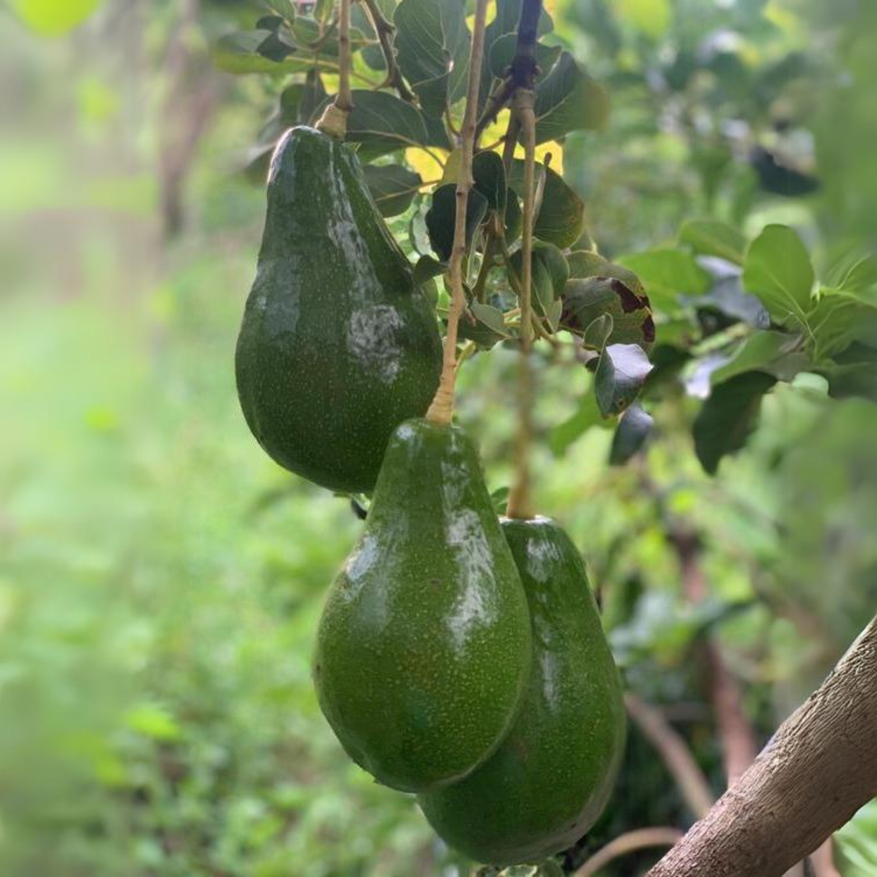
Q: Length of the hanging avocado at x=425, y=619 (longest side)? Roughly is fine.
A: Approximately 16 centimetres.
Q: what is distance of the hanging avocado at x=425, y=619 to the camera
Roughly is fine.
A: Somewhere near 71 centimetres.
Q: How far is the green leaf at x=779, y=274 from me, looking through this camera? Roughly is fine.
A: It's about 87 centimetres away.
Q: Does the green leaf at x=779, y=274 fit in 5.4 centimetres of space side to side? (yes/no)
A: yes
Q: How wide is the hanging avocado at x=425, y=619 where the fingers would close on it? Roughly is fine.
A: Close to 9 centimetres.
